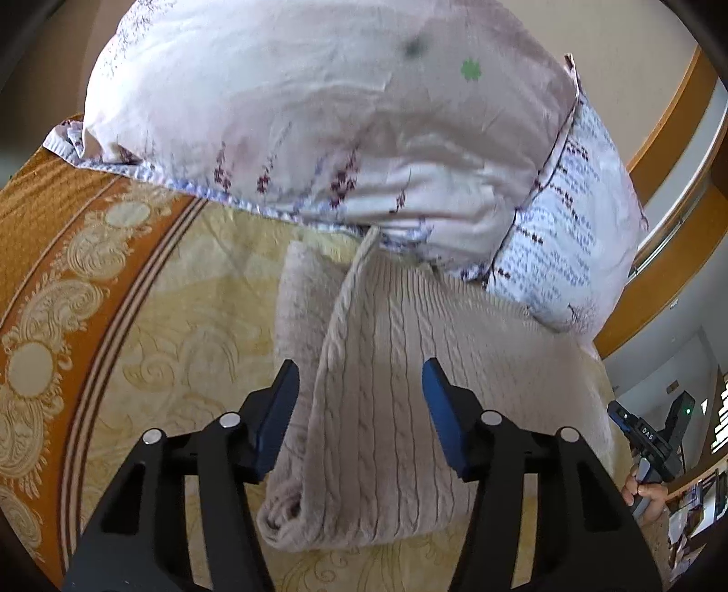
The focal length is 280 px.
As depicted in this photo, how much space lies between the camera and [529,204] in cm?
32.6

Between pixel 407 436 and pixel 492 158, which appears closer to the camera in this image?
pixel 407 436

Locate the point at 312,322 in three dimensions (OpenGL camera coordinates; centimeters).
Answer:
(-3.1, -1.5, -17.3)

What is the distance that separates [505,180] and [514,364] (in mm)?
216

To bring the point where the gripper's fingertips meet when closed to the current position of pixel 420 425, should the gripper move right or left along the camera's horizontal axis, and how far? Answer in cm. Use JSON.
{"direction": "right", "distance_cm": 3.8}

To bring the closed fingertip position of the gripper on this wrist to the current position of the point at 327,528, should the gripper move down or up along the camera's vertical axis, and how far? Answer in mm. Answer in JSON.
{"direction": "down", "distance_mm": 71}

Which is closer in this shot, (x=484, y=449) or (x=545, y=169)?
(x=484, y=449)

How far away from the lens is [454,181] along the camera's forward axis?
253mm

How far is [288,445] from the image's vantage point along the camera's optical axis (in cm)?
11.9

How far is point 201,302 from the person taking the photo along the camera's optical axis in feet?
0.529

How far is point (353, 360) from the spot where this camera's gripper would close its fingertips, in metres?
0.040

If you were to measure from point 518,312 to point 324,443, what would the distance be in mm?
331

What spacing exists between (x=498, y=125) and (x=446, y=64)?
8.8 centimetres

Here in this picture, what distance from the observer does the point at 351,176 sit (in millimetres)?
219

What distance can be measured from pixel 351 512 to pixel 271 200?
238 millimetres

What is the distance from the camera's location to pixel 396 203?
24.5 centimetres

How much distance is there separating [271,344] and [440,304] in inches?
6.83

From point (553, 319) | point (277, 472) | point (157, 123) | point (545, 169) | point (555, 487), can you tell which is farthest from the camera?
point (553, 319)

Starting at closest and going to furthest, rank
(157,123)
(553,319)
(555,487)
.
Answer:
(555,487), (157,123), (553,319)

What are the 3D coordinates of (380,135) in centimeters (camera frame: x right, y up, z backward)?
(1.5, 13.1, -19.9)

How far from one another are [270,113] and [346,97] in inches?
2.22

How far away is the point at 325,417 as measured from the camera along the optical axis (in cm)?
13.5

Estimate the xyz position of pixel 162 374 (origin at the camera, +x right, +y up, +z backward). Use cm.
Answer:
(-11.0, -4.2, -12.1)

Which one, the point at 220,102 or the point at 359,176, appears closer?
the point at 220,102

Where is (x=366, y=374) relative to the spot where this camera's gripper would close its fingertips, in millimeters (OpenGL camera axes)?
(3, -13, -41)

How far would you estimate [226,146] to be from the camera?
0.567 ft

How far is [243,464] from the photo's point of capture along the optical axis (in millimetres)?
61
